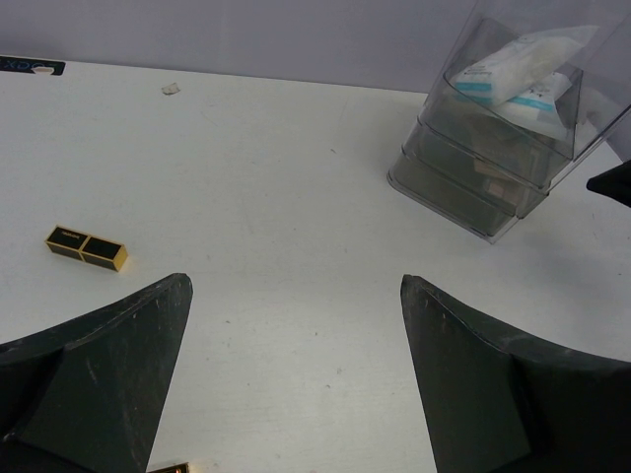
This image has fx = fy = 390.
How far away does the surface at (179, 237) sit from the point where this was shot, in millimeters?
450 mm.
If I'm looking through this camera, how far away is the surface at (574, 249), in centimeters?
56.8 cm.
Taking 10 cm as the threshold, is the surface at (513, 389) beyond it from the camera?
No.
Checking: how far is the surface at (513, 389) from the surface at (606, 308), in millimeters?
585 mm.
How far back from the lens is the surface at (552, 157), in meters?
0.417 m.
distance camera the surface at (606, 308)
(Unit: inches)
20.4 in.
